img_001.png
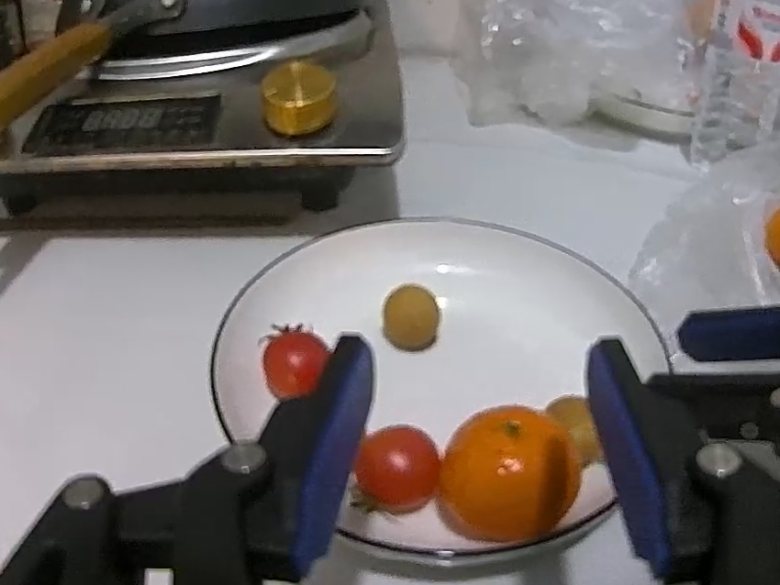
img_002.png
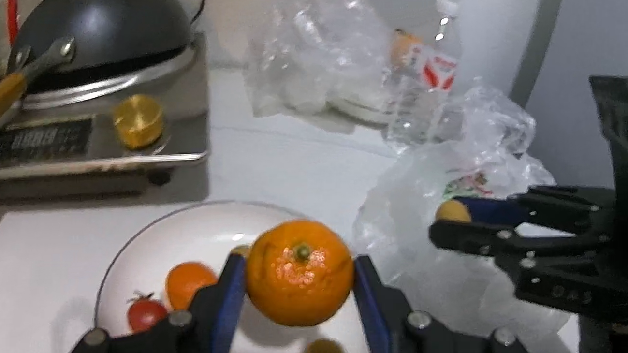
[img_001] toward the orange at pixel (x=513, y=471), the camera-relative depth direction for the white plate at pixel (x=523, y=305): closer
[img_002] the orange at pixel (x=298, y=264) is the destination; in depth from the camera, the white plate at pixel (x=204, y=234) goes closer
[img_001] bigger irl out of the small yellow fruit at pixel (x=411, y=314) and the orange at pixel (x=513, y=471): the orange
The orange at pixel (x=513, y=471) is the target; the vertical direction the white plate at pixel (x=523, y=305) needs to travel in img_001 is down.
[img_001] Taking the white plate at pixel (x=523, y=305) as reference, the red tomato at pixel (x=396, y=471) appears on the left side in the photo.
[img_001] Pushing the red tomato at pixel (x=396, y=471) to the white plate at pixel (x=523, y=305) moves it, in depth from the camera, farther
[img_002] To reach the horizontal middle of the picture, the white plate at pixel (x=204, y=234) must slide right.
